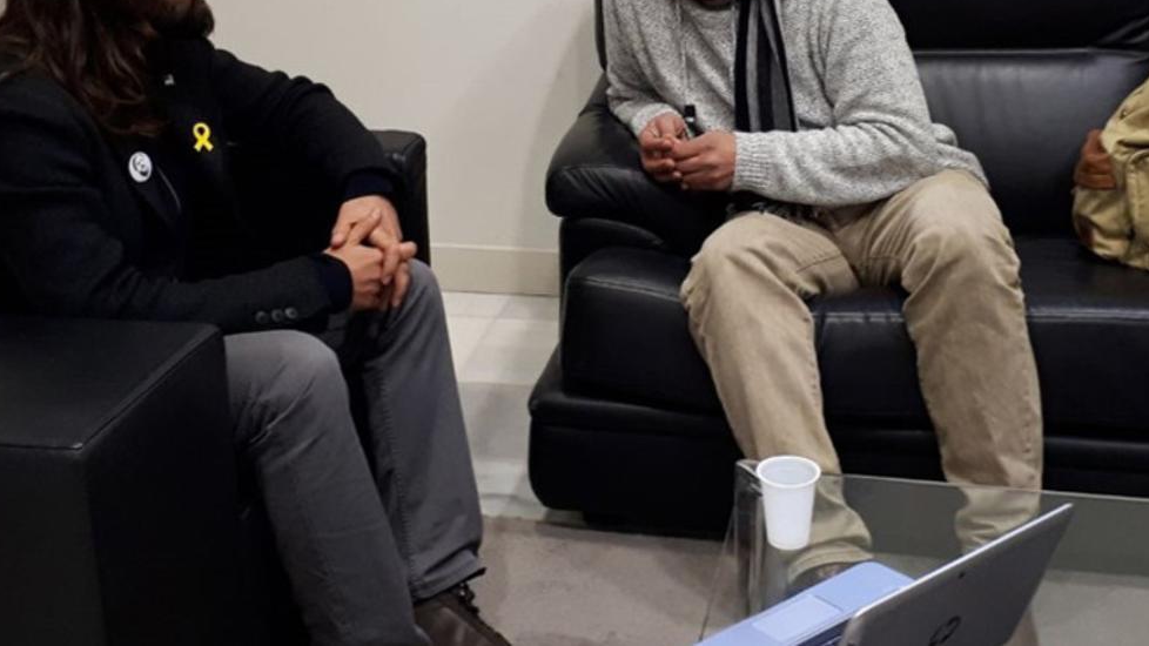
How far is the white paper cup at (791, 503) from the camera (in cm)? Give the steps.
Edge pixels: (787, 455), (787, 551)
Physical size ≈ 10.3 cm
Size in pixels = 551 - 455 = 96 px
Focal length ≈ 1580 px
Depth = focal length · physical size / size in pixels = 1580 · 10.3 / 96 = 169.5 cm
